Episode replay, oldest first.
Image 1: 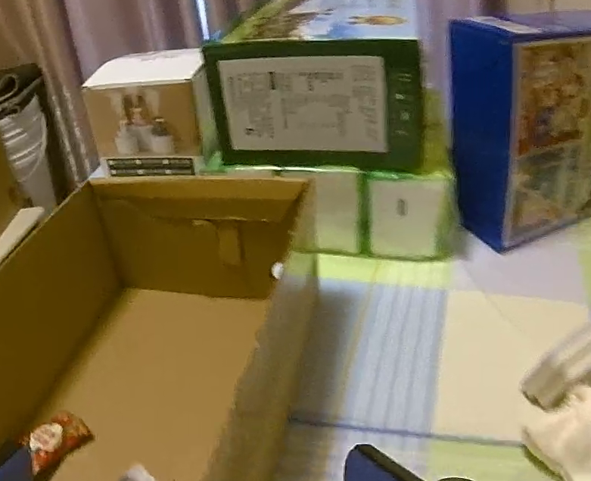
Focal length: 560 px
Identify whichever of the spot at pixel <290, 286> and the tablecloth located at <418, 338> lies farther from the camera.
Farther: the tablecloth located at <418, 338>
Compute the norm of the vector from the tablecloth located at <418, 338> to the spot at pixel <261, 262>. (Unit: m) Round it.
Somewhere around 0.15 metres.
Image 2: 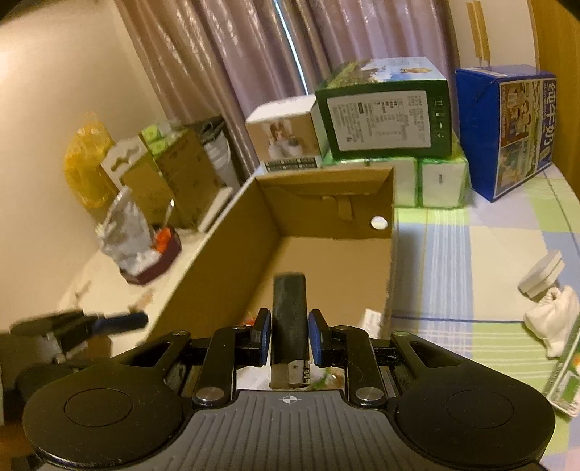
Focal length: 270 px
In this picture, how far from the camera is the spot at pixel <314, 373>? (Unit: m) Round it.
It's about 0.27 metres away.
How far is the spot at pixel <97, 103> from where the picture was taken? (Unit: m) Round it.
The spot at pixel <97, 103> sits about 1.19 metres away.
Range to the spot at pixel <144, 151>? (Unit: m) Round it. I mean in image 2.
About 1.29 metres from the camera.
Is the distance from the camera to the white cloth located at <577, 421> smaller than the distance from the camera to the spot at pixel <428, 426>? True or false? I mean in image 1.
true
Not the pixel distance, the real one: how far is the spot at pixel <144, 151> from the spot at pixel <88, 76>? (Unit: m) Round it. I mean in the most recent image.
~0.72 metres
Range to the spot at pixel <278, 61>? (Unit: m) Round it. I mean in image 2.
Depth: 1.18 metres.
